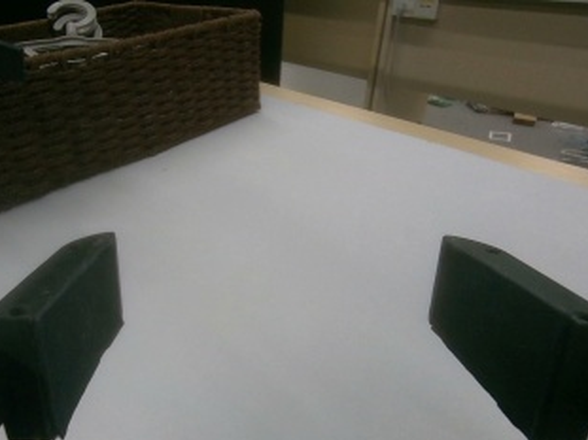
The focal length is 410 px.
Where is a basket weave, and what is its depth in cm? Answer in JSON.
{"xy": [114, 99], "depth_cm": 39.9}
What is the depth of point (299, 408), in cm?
20.8
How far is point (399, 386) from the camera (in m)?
0.22
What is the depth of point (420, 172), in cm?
40.4
